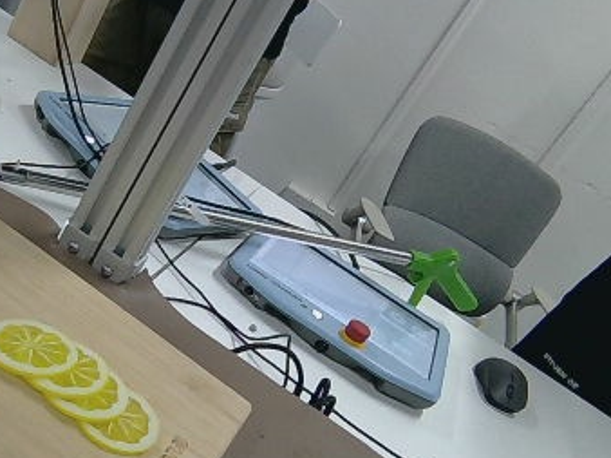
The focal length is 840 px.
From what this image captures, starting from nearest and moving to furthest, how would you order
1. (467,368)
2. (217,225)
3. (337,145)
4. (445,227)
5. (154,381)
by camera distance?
1. (154,381)
2. (217,225)
3. (467,368)
4. (445,227)
5. (337,145)

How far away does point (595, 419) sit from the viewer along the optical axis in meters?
1.320

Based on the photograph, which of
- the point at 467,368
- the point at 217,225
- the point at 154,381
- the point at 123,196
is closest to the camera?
the point at 154,381

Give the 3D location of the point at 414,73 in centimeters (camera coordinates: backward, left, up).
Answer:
(-247.7, -30.8, 44.3)

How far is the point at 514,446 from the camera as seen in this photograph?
3.540ft

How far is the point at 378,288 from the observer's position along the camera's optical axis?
1172 millimetres

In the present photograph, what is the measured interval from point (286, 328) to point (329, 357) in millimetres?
61

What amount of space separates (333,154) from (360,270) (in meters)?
1.369

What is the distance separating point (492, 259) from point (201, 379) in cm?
174.3

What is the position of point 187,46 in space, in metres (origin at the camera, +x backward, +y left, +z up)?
(-0.586, 0.083, 0.127)

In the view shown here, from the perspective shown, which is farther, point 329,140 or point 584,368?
point 329,140

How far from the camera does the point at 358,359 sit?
38.37 inches

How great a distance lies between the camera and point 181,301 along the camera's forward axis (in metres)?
0.908

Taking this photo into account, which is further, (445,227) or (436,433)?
(445,227)

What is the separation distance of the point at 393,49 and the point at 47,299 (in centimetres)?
203.4

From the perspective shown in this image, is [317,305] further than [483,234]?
No

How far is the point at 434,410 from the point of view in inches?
40.68

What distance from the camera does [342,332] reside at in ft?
3.262

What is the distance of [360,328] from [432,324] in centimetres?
21.5

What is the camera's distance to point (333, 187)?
262.5 centimetres

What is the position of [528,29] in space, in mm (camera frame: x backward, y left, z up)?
(-2390, -599, 537)

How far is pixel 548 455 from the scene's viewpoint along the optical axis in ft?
3.641

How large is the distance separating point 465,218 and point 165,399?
5.713 ft
